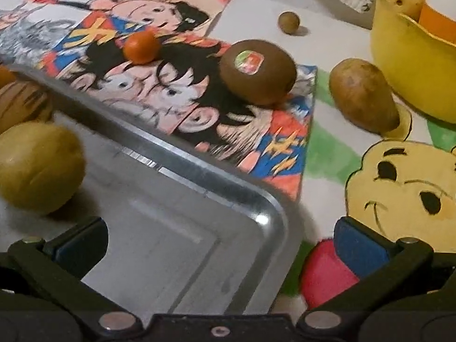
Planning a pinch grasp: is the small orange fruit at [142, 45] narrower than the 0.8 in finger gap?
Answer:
No.
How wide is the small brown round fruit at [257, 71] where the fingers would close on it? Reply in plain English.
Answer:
I'd put it at 2.5 in.
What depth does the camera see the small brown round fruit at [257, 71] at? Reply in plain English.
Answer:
Estimated at 10.8 in.
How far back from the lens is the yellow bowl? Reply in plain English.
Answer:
It's 10.8 in away.
